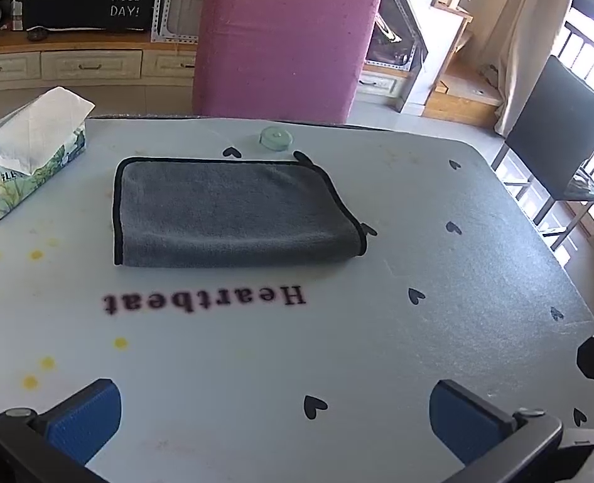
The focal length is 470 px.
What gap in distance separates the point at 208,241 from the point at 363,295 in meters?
0.192

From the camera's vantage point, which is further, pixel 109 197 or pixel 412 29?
pixel 412 29

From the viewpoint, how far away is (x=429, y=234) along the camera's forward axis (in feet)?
2.186

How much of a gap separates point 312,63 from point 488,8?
158.9 centimetres

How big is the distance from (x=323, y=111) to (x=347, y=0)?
556 mm

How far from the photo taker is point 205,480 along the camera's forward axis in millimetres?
355

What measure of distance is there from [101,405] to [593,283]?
2519 mm

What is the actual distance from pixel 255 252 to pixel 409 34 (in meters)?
2.170

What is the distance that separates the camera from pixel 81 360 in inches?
15.58

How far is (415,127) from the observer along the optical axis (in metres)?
2.550

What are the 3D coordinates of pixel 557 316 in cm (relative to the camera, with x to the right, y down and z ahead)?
(39.9, 10.6, 62.8)

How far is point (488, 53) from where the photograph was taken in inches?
113.94

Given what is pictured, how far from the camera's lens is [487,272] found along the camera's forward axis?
646 mm

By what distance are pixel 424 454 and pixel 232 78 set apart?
1.772 metres

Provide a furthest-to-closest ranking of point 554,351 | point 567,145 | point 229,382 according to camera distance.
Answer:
point 567,145, point 554,351, point 229,382

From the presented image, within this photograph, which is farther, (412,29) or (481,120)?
(481,120)

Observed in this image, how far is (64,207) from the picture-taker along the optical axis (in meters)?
0.518

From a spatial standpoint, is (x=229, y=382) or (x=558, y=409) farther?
(x=558, y=409)

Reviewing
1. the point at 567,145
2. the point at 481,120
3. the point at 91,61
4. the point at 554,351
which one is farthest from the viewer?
the point at 481,120

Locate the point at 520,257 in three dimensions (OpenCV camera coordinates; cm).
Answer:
(36.2, 2.1, 69.9)

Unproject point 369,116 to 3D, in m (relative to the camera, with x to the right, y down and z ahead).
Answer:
(0.396, -0.680, 2.470)

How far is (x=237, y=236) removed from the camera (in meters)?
0.544

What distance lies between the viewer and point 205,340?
452 mm
